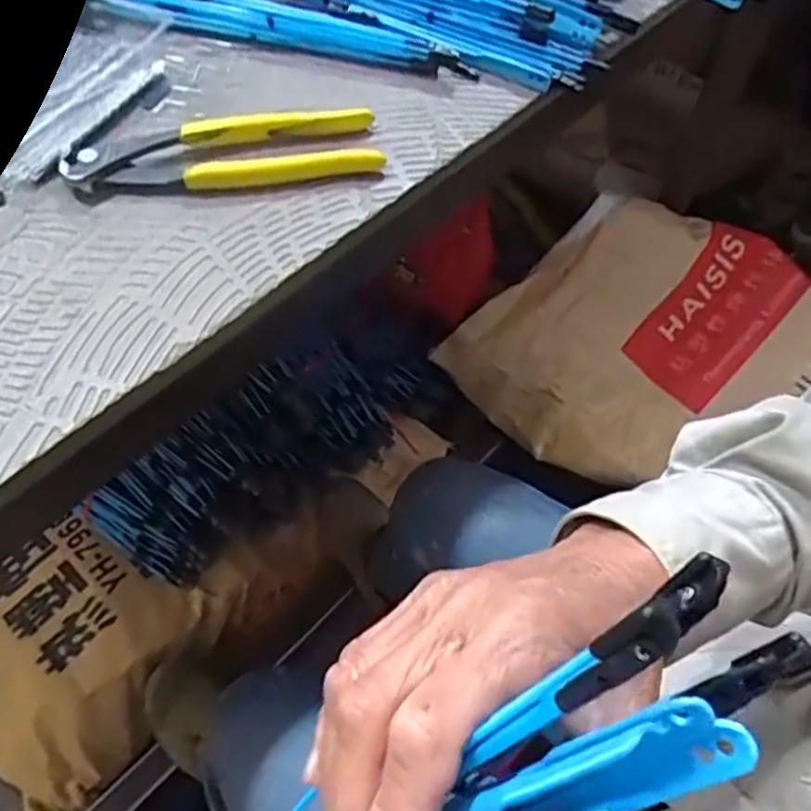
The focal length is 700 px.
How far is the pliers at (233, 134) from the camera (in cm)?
38.2
